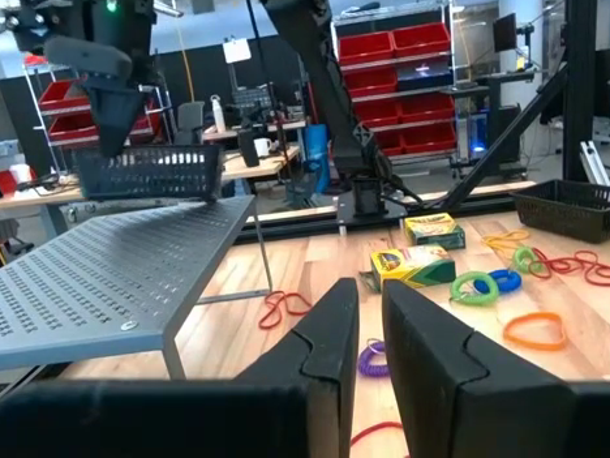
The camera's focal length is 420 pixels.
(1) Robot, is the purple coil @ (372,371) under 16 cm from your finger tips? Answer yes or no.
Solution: no
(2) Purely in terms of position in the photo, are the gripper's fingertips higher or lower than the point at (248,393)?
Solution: higher
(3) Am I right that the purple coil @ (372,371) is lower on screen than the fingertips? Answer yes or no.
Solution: yes
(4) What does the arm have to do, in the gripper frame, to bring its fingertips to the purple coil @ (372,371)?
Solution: right: 2.5 cm; down: 20.3 cm; forward: 22.5 cm
